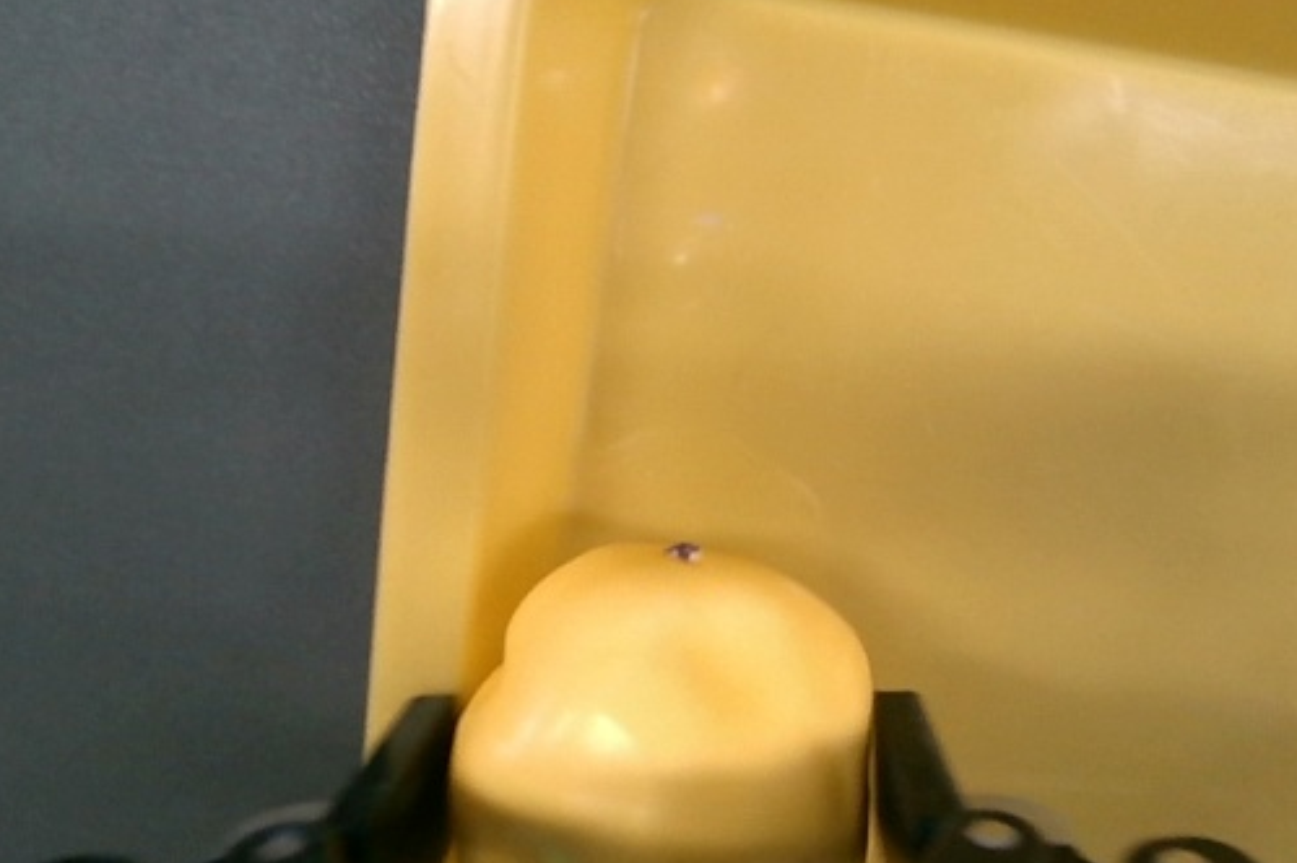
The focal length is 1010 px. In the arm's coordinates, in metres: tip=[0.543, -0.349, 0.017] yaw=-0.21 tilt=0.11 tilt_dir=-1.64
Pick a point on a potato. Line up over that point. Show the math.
Potato: at (664, 744)
Spot straight below the gripper: (667, 782)
Gap right in the image ≈ 0.002 m
Gap up in the image ≈ 0.025 m
Image right, in the arm's axes = (cos(yaw), sin(yaw)) = (cos(-0.21), sin(-0.21)) = (0.978, -0.208)
Image up, in the arm's axes = (-sin(yaw), cos(yaw)) = (0.208, 0.978)
Move = gap right × image right + gap up × image up = 0.002 × (0.978, -0.208) + 0.025 × (0.208, 0.978) = (0.007, 0.024) m
New position = tip + move = (0.543, -0.349) + (0.007, 0.024) = (0.550, -0.325) m
Distance to move = √(0.007² + 0.024²) = 0.025 m
Lined up to begin with (within 0.02 m)? 0.025 ≥ 0.02, so no
